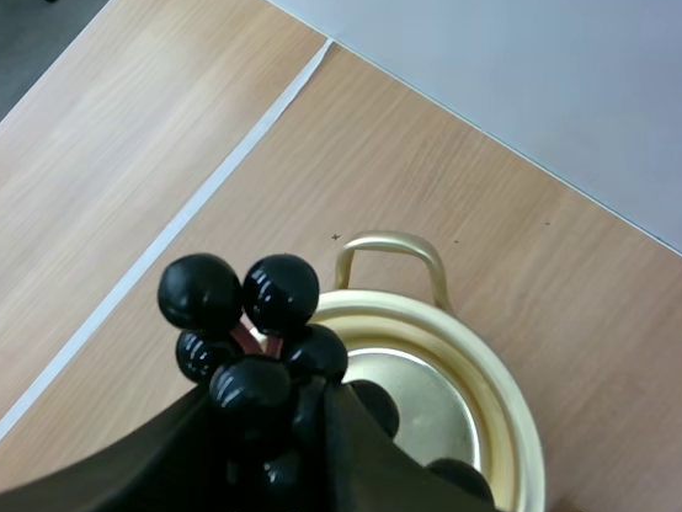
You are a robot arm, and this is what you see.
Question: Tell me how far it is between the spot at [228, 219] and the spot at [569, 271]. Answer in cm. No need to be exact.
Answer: 23 centimetres

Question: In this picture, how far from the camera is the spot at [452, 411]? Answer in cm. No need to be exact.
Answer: 21 centimetres

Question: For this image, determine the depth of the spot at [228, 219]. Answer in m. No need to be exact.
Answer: 0.35 metres

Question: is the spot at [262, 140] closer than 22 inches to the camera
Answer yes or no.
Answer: yes

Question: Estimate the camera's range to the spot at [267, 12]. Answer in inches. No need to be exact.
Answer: 16 inches

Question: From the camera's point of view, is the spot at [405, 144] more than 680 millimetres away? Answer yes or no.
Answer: no

